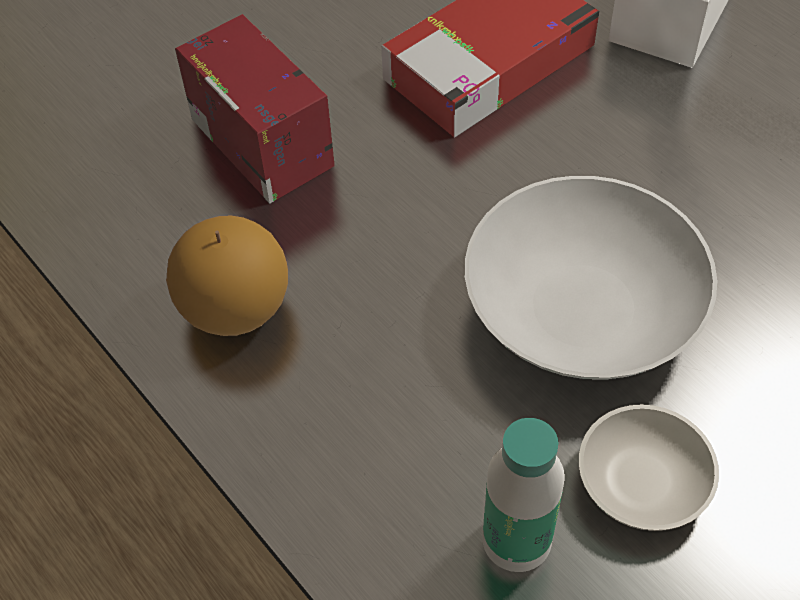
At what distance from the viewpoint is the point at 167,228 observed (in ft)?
2.936

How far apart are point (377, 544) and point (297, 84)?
34.5 cm

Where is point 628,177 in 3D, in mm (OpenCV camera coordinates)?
(178, -95, 913)

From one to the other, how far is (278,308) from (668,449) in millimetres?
291

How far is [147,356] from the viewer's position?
2.717ft

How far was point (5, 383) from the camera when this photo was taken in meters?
1.913

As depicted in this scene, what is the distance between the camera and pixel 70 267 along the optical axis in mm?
875

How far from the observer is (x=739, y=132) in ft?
3.075

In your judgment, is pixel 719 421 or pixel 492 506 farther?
pixel 719 421

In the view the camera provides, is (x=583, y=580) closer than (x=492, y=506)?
No

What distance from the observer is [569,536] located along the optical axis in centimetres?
74.2

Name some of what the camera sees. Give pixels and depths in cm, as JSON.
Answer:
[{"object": "bottle", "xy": [523, 496], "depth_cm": 65.0}, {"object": "box", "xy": [257, 107], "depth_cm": 85.7}]

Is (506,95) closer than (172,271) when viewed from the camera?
No

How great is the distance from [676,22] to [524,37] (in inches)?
4.88

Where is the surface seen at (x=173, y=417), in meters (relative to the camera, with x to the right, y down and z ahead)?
(-0.155, 0.080, 0.799)

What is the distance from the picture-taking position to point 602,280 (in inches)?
33.53

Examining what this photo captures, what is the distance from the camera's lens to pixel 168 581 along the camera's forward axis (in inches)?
67.34

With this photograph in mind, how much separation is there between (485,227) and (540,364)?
12.1 cm
